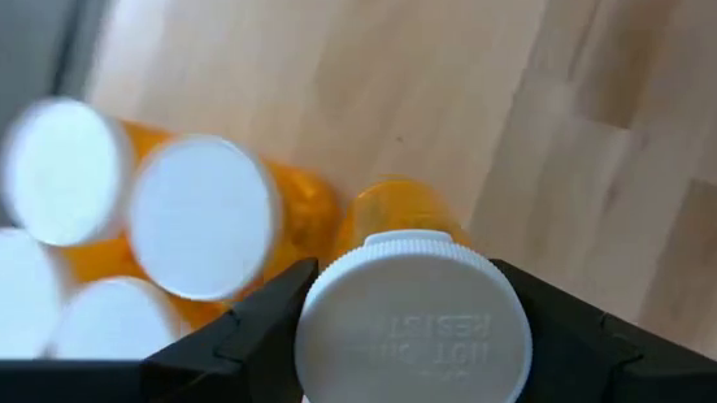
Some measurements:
Prompt: How far into the scene is the surface at (277,92), counting from the camera?
Options: 18 centimeters | 37 centimeters | 76 centimeters
Response: 18 centimeters

Prompt: How far away from the viewer does the surface at (370,76) sit?
Options: 4 centimeters | 17 centimeters | 6 centimeters | 10 centimeters
Response: 17 centimeters

Prompt: Guess how far the surface at (561,115) is from the lens.
Options: 78 centimeters | 28 centimeters | 47 centimeters | 130 centimeters
Response: 28 centimeters

Prompt: Taking depth into account, what's the distance between the surface at (179,82) and the surface at (277,92)?
Options: 5 centimeters | 8 centimeters
Response: 5 centimeters

Prompt: Which is further into the scene, the surface at (427,363) or the surface at (172,281)?
Options: the surface at (172,281) | the surface at (427,363)
Response: the surface at (172,281)

Prompt: Let me know the depth of the surface at (179,82).
Options: 32 centimeters | 20 centimeters | 8 centimeters | 12 centimeters
Response: 20 centimeters

Prompt: Say the depth of the surface at (576,26).
Options: 28 centimeters | 15 centimeters
Response: 28 centimeters

